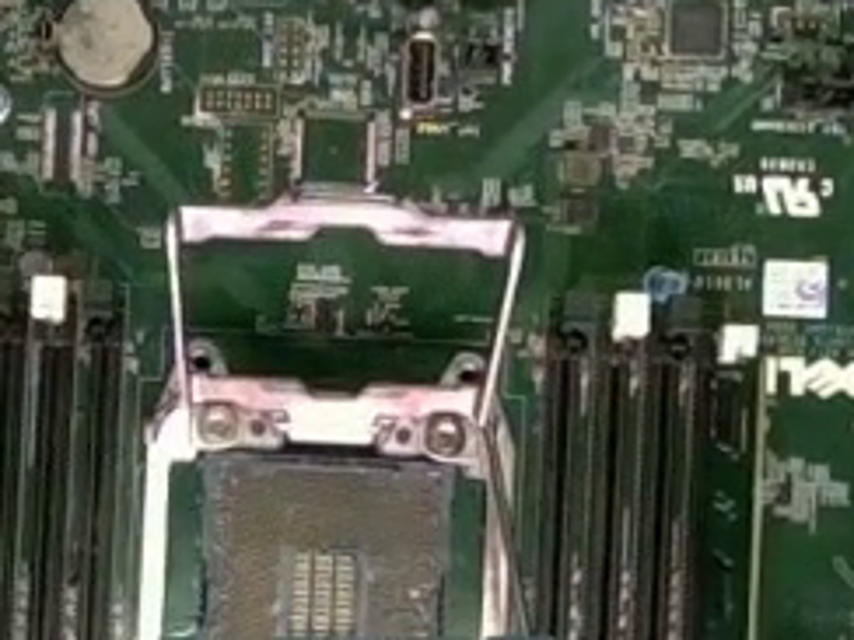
Query: Ignore everything else; how wide is the coin battery (centimeters)?
Result: 2.2 cm
Query: Estimate how far from the lens the motherboard is. Report lengths in centimeters.
Result: 28.7 cm
